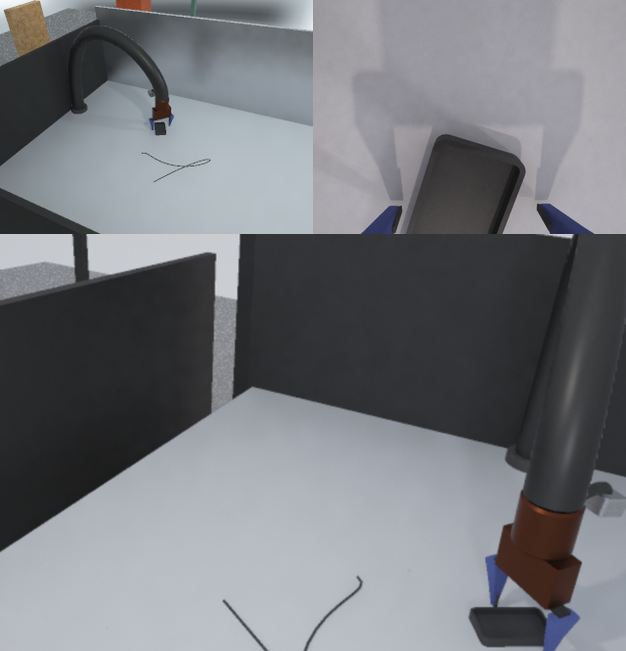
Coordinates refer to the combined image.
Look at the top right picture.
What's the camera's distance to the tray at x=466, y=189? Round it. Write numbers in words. Six inches.
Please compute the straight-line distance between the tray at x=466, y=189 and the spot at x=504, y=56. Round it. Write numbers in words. Three inches.
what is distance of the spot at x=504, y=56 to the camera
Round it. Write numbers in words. Six inches.
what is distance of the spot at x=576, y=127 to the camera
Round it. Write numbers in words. Six inches.
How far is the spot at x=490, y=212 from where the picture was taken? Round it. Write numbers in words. Six inches.
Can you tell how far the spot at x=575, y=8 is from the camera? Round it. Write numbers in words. Six inches.
